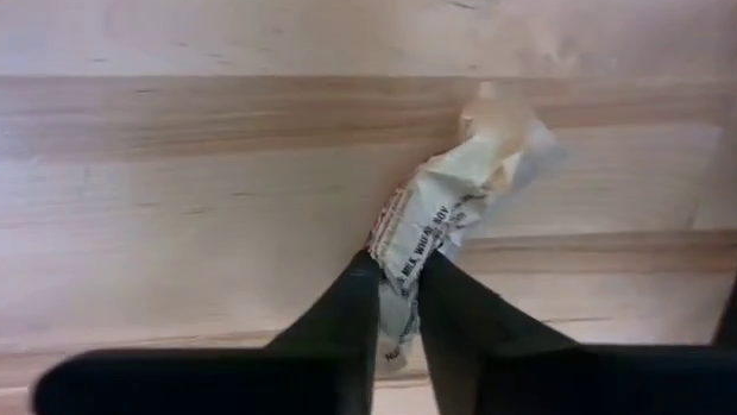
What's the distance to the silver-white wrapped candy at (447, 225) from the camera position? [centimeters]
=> roughly 9.4 centimeters
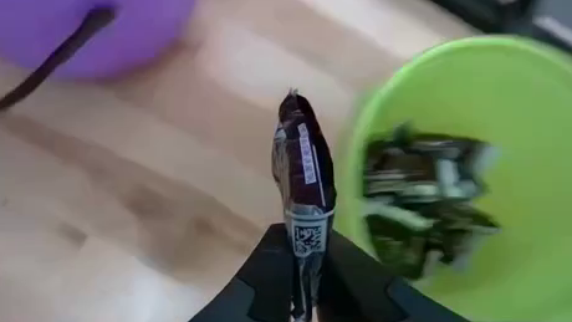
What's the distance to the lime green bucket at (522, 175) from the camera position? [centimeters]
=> roughly 25.4 centimeters
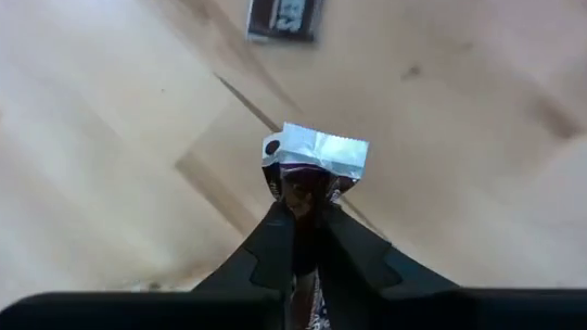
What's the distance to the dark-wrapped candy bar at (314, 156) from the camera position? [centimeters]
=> roughly 10.2 centimeters
